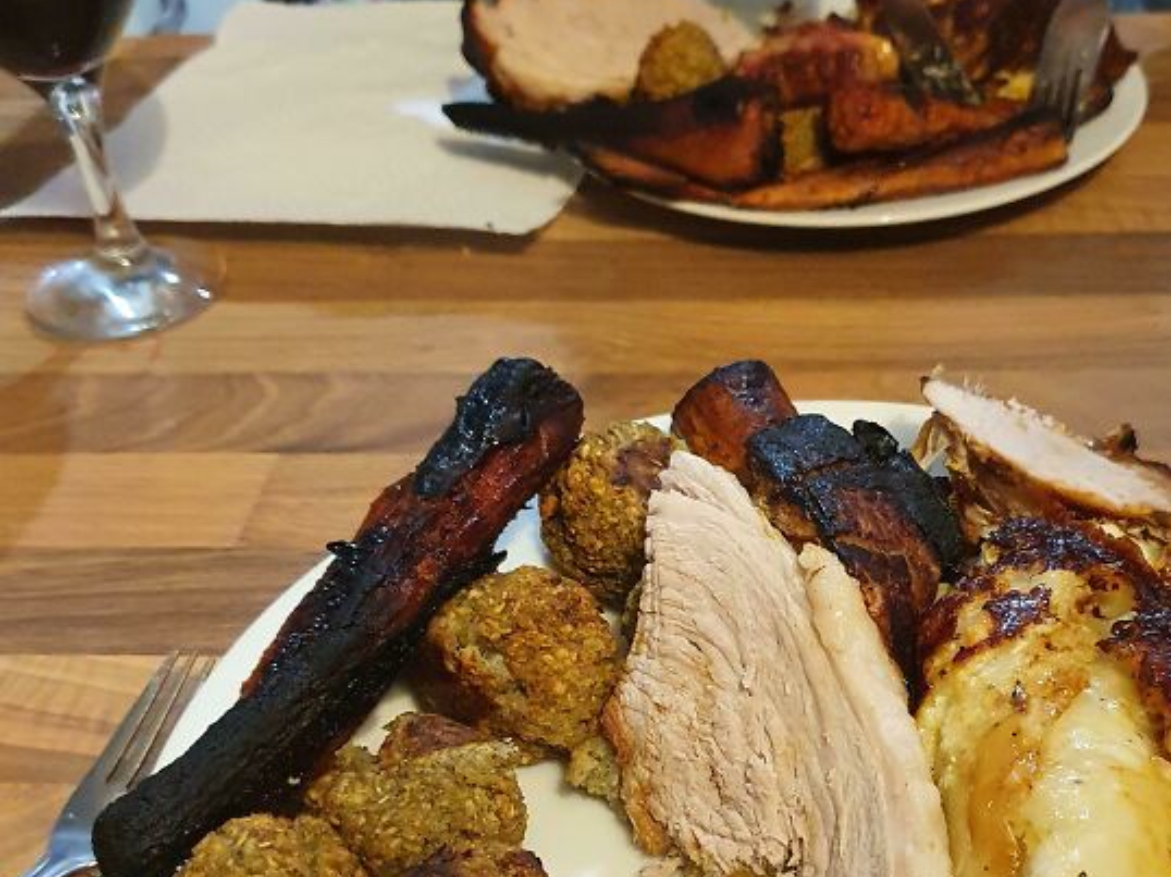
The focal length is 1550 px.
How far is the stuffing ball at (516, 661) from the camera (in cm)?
38.2
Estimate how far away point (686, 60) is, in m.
0.602
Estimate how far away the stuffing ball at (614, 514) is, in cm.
41.7
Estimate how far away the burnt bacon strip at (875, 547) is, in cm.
40.0
